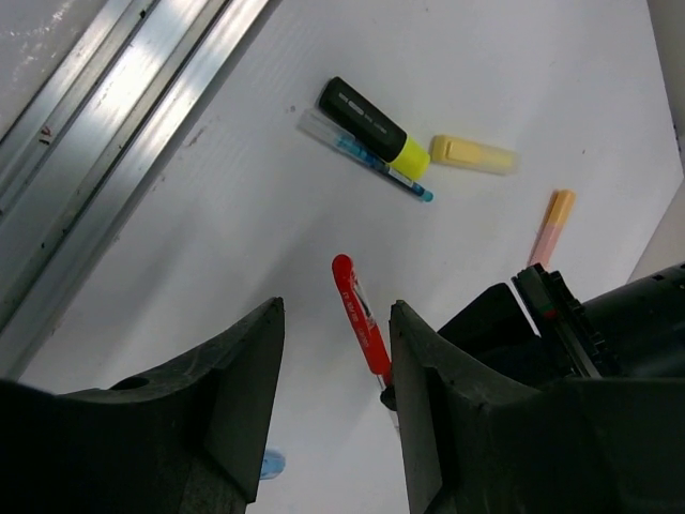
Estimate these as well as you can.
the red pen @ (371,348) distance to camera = 19.3 centimeters.
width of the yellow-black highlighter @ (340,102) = 2.6 centimeters.
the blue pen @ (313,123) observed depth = 29.3 centimeters.
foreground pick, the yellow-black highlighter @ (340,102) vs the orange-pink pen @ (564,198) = The yellow-black highlighter.
